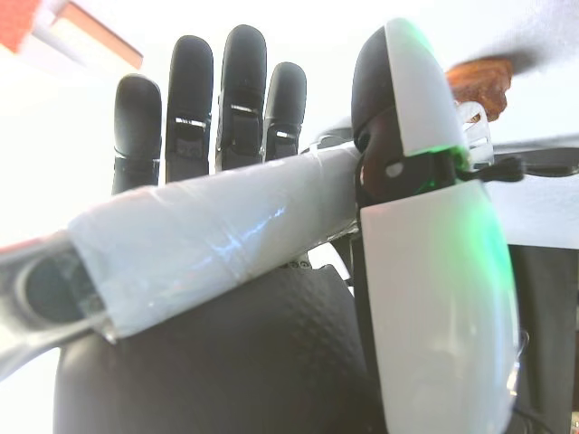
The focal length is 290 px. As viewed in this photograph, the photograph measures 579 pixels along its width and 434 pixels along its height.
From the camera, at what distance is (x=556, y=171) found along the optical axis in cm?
25.3

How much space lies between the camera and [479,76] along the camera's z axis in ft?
0.636

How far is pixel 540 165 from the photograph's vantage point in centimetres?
25.9

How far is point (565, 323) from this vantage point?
88.2 centimetres

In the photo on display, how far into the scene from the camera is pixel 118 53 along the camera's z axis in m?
0.231

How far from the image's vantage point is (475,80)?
0.195 m

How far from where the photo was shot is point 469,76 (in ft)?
0.648

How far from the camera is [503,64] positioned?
188 mm
